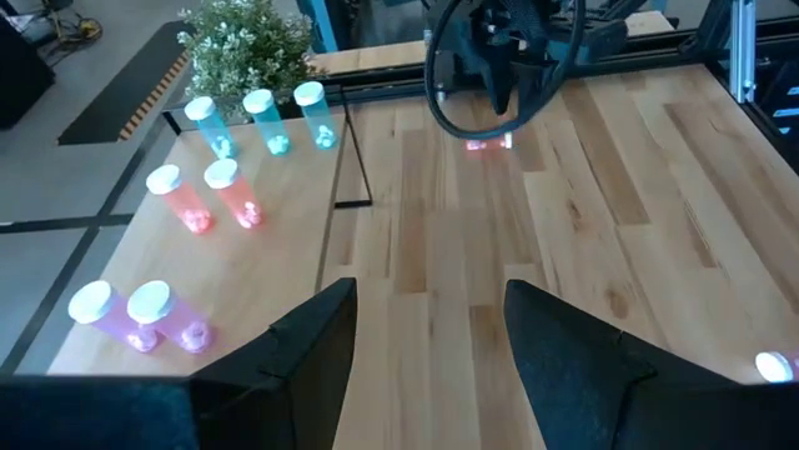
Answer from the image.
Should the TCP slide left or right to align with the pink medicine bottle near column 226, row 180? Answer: left
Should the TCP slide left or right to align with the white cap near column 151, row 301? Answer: left
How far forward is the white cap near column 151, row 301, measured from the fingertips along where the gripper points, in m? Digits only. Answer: 0.117
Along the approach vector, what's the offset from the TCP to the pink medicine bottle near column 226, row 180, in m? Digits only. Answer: 0.205
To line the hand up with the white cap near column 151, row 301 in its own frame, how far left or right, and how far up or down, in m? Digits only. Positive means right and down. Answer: [-0.162, 0.070]
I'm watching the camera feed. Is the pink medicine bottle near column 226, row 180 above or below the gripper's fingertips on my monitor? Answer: above
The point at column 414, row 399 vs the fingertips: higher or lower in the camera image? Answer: lower
